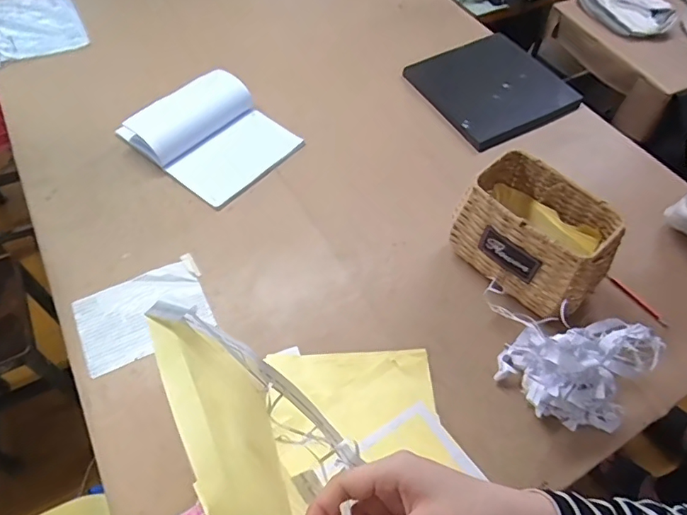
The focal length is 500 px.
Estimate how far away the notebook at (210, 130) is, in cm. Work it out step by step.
Edges: (162, 98), (253, 183)
Physical span ~ 27.2 cm
Span in pixels = sqrt((253 - 162)**2 + (183 - 98)**2) = 125 px
Depth = focal length * physical span / span in pixels = 500 * 27.2 / 125 = 108.8 cm
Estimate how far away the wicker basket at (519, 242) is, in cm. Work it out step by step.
Edges: (468, 191), (602, 279)
Physical span ~ 28.3 cm
Span in pixels = sqrt((602 - 468)**2 + (279 - 191)**2) = 160 px
Depth = focal length * physical span / span in pixels = 500 * 28.3 / 160 = 88.4 cm
